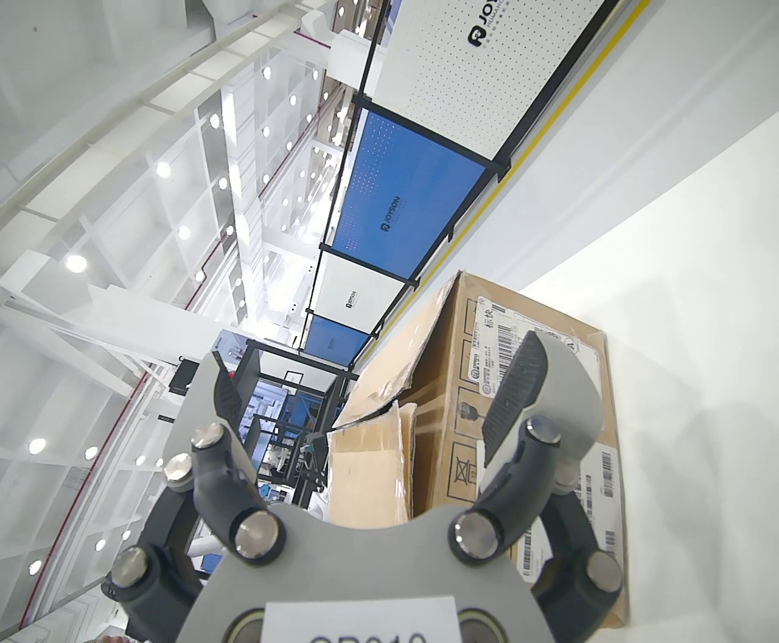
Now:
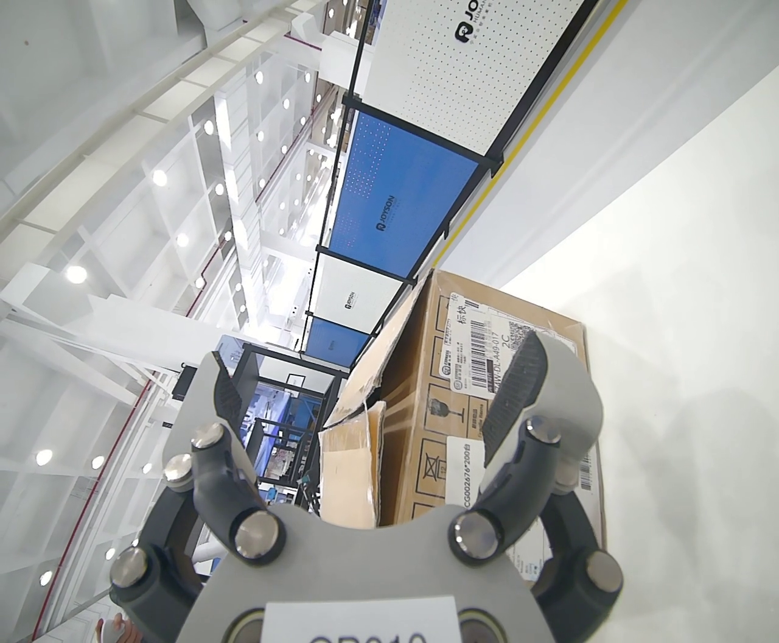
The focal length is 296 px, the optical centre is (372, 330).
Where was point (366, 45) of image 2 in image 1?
[378, 46]
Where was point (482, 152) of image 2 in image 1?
[489, 156]
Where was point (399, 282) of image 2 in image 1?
[401, 283]
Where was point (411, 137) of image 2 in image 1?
[419, 138]
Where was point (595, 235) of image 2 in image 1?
[617, 246]
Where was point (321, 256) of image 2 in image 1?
[324, 254]
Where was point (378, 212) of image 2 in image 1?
[383, 212]
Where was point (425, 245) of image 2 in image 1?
[429, 247]
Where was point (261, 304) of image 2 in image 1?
[261, 299]
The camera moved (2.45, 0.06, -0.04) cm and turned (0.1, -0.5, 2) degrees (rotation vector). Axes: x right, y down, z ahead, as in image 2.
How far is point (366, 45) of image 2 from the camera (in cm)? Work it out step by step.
Same point in image 1: (378, 46)
Lens distortion: too large to triangulate
Estimated depth ≈ 171.8 cm
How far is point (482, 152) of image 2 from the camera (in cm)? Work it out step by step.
Same point in image 1: (489, 156)
Lens distortion: too large to triangulate
Estimated depth ≈ 200.2 cm
